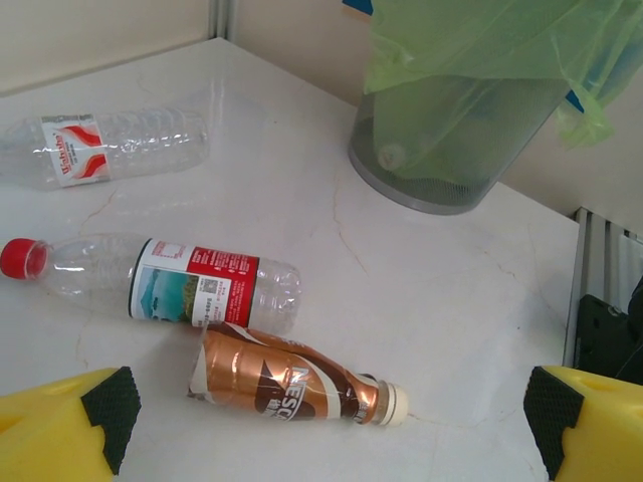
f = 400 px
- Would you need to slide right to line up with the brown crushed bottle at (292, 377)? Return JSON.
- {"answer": false}
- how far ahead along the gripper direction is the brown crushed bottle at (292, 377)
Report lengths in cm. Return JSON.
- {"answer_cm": 13.1}
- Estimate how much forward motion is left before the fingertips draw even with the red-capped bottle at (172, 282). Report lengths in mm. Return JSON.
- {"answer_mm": 184}
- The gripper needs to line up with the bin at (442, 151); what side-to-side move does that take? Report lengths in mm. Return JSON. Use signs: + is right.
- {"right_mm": 136}
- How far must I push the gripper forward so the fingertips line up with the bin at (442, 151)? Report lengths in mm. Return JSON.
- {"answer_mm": 391}
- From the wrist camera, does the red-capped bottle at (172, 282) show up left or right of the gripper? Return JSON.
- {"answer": "left"}
